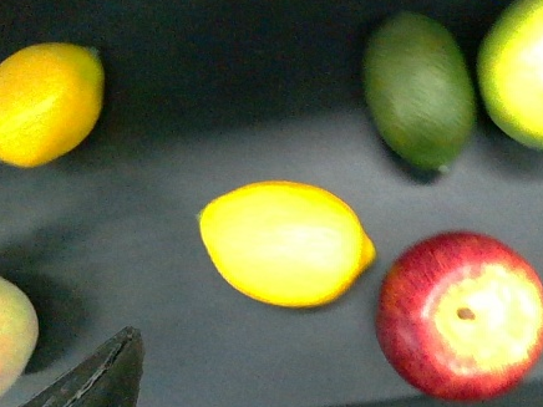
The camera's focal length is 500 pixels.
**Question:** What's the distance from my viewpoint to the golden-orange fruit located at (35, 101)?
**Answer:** About 29 cm

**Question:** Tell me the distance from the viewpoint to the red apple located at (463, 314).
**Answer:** About 21 cm

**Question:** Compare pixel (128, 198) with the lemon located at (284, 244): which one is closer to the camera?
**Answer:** The lemon located at (284, 244)

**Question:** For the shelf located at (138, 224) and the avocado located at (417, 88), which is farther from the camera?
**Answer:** The shelf

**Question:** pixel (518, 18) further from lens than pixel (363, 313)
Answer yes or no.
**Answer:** No

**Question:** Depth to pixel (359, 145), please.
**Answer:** About 29 cm

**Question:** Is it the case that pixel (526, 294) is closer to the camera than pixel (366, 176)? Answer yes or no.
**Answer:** Yes

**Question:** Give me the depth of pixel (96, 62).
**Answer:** About 32 cm

